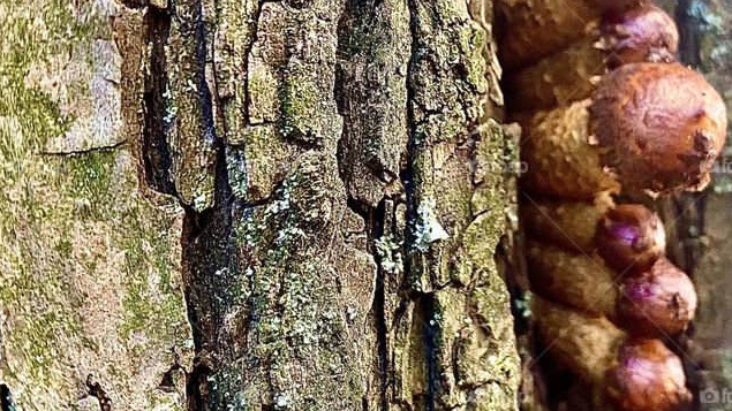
**Question:** Can you tell whether the brown mushroom cap at <658, 127> is broader than 0.42 inches? Answer yes or no.
**Answer:** yes

